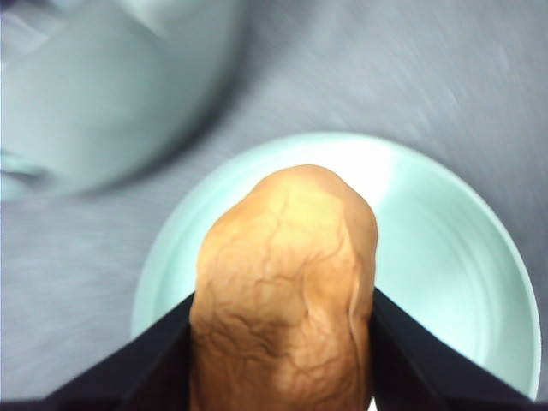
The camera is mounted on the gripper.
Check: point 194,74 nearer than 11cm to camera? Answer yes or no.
No.
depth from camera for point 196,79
22.8cm.
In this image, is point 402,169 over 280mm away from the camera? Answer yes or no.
No.
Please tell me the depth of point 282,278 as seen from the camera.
9.0cm.
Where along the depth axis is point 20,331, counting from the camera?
26.3cm.
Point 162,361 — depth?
8.1cm.
